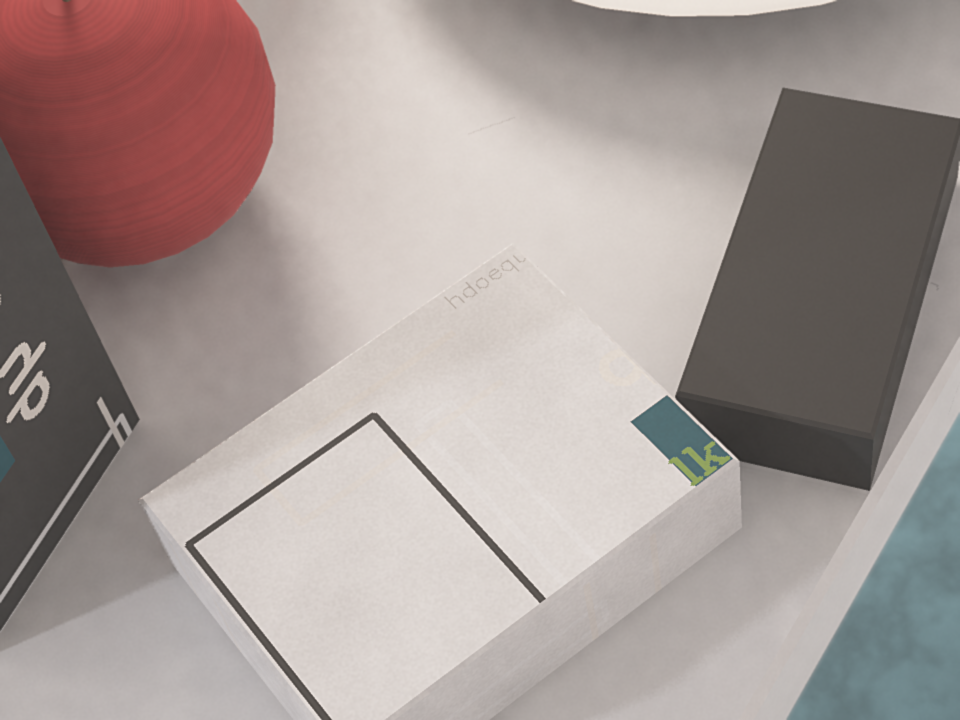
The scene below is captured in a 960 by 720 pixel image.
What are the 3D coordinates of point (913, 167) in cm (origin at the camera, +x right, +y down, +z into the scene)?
(8.9, -4.0, 41.1)

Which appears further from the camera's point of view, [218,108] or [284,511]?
[218,108]

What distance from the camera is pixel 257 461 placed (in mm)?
384

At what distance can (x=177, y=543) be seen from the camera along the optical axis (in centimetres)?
37.6

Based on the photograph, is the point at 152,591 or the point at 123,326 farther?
the point at 123,326

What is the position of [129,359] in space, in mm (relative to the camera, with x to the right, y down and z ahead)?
(-76, 0, 435)

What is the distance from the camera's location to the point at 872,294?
39.5cm

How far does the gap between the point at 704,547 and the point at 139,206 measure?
0.134 meters

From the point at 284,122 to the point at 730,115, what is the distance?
0.341 feet

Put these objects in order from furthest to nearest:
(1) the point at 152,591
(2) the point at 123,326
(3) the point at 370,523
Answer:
(2) the point at 123,326
(1) the point at 152,591
(3) the point at 370,523

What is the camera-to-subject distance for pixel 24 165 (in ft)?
1.328

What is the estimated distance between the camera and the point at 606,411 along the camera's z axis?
1.248 ft

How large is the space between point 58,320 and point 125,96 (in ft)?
0.161

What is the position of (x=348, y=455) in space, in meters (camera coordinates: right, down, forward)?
(-0.025, 0.018, 0.382)

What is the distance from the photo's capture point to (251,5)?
49.2 cm

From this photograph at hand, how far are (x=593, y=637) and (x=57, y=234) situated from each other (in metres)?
0.140

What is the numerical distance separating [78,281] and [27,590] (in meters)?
0.079

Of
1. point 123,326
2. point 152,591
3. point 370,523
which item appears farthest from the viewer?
point 123,326

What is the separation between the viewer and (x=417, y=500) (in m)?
0.374

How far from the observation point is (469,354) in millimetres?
392

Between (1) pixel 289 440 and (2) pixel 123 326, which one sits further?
(2) pixel 123 326

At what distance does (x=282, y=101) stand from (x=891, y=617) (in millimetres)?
767

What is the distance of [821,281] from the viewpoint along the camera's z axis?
39.8 centimetres
